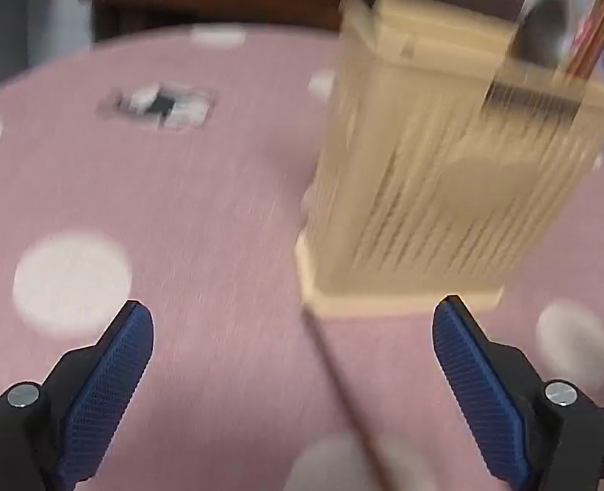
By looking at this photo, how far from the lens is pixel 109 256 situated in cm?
24.8

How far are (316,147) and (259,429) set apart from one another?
0.798 ft

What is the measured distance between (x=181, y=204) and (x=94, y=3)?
0.71 metres

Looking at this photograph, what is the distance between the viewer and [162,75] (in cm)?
41.4

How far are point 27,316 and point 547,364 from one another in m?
0.30

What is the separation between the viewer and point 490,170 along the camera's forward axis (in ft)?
0.61

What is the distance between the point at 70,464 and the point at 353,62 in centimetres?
16.7

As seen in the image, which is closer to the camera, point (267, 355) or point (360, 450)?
point (360, 450)

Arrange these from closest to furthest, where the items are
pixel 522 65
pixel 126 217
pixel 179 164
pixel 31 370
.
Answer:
1. pixel 31 370
2. pixel 522 65
3. pixel 126 217
4. pixel 179 164

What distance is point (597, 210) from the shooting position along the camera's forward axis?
388 millimetres

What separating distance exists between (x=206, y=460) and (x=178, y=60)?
405mm

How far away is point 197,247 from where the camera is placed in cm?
26.7

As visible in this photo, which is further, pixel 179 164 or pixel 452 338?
pixel 179 164

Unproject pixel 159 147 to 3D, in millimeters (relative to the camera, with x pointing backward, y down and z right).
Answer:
(-331, -74, -111)

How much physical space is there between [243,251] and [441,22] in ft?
0.57

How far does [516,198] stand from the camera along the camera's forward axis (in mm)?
203

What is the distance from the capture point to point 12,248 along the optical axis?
0.23 metres

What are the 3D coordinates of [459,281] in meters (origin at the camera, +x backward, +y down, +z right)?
(-0.250, 0.022, 0.091)

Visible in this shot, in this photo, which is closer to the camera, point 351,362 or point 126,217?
point 351,362

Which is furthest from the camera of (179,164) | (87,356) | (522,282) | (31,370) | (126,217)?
(179,164)

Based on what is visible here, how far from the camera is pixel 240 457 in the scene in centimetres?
18.4

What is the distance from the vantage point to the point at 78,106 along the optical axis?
0.35m

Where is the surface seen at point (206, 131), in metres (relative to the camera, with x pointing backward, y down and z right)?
(-0.356, -0.092, -0.079)
